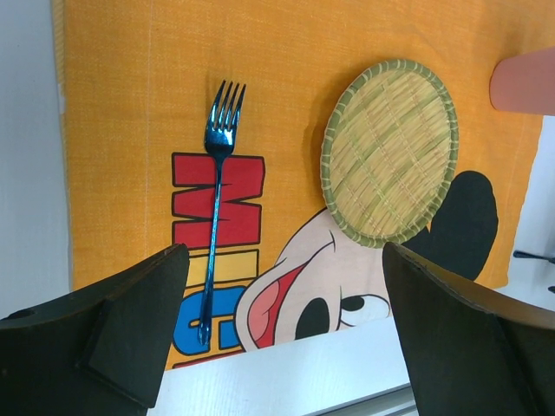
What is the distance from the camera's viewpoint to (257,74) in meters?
0.259

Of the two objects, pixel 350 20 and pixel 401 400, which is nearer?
pixel 350 20

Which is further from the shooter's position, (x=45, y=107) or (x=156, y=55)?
(x=156, y=55)

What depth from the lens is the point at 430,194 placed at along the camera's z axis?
0.368 meters

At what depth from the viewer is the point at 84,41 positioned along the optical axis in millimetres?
204

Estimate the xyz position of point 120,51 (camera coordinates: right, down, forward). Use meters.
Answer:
(-0.103, -0.100, 0.214)

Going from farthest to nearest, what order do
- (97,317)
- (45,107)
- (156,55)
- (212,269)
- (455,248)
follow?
(455,248)
(212,269)
(156,55)
(45,107)
(97,317)

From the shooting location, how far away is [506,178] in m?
0.455

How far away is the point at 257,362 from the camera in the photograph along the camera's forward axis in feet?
1.058

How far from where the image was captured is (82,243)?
22.8 cm

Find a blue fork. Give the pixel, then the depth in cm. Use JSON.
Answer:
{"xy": [214, 217], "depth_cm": 26.8}

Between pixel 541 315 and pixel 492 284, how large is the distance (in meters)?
0.505

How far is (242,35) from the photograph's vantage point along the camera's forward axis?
0.810 feet

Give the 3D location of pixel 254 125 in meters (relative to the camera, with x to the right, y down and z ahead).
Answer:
(-0.022, -0.066, 0.267)

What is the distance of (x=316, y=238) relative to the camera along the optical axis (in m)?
0.323

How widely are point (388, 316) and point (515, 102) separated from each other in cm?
28.7

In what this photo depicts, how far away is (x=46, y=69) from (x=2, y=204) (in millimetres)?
85

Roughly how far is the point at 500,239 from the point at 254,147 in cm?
40.7
